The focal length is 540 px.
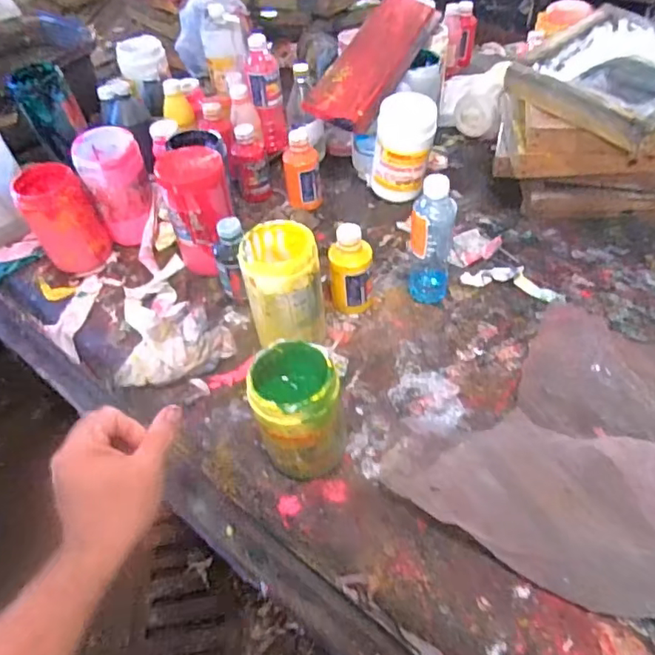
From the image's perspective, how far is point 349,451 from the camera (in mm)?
644

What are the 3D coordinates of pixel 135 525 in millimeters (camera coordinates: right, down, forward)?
(-157, 163, 449)

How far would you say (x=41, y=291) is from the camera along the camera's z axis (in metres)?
0.899

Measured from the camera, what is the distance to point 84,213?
33.44 inches

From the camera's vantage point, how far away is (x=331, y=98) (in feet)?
3.002

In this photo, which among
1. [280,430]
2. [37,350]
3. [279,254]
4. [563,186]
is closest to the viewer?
[280,430]

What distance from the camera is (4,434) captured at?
213.3cm

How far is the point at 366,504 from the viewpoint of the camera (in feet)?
1.964

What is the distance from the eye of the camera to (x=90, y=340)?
0.821 metres

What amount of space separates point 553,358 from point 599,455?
242 millimetres

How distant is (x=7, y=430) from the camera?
6.992 ft

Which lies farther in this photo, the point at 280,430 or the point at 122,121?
the point at 122,121

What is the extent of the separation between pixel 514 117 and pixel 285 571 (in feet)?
2.531

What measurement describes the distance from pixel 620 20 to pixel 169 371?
0.904m

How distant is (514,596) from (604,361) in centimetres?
30.8

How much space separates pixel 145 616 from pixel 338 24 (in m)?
1.751

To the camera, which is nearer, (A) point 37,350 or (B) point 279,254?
(B) point 279,254

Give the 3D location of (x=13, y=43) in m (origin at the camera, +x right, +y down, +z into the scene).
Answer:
(-0.755, -0.684, 1.359)

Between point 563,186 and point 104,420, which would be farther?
point 563,186

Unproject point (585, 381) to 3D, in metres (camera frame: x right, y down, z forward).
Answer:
(0.318, 0.067, 0.658)

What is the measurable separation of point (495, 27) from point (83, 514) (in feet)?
6.966

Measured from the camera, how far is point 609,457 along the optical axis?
1.538 ft

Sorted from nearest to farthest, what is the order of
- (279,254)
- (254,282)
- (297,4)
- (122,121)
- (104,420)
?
1. (104,420)
2. (254,282)
3. (279,254)
4. (122,121)
5. (297,4)
